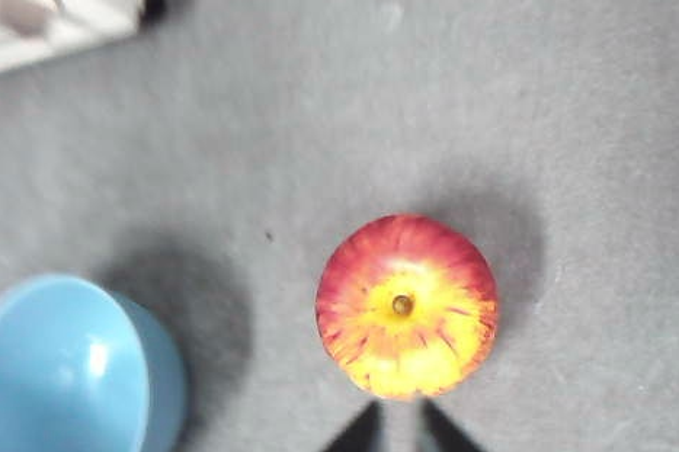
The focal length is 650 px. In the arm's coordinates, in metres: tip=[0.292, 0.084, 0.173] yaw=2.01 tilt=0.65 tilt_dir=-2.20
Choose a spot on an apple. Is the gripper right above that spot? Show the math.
Apple: pixel (407, 305)
Where the gripper would land: (529, 414)
Error right in the picture ≈ -0.036 m
Error up in the picture ≈ 0.040 m
Picture right, in the arm's axes = (cos(yaw), sin(yaw)) = (cos(2.01), sin(2.01)) = (-0.425, 0.905)
Picture up, in the arm's axes = (-sin(yaw), cos(yaw)) = (-0.905, -0.425)
Move = error right × picture right + error up × picture up = -0.036 × (-0.425, 0.905) + 0.040 × (-0.905, -0.425) = (-0.021, -0.050) m
New position = tip + move = (0.292, 0.084) + (-0.021, -0.050) = (0.271, 0.034) m
Distance to move = √((-0.021)² + (-0.050)²) = 0.054 m
Lined up (within 0.02 m)? 0.054 ≥ 0.02, so no
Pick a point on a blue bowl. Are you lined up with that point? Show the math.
Blue bowl: pixel (74, 406)
Where the gripper would land: (529, 414)
Error right in the picture ≈ -0.260 m
Error up in the picture ≈ 0.002 m
Picture right, in the arm's axes = (cos(yaw), sin(yaw)) = (cos(2.01), sin(2.01)) = (-0.425, 0.905)
Picture up, in the arm's axes = (-sin(yaw), cos(yaw)) = (-0.905, -0.425)
Move = error right × picture right + error up × picture up = -0.260 × (-0.425, 0.905) + 0.002 × (-0.905, -0.425) = (0.109, -0.236) m
New position = tip + move = (0.292, 0.084) + (0.109, -0.236) = (0.401, -0.152) m
Distance to move = √(0.109² + (-0.236)²) = 0.260 m
Lined up (within 0.02 m)? 0.260 ≥ 0.02, so no
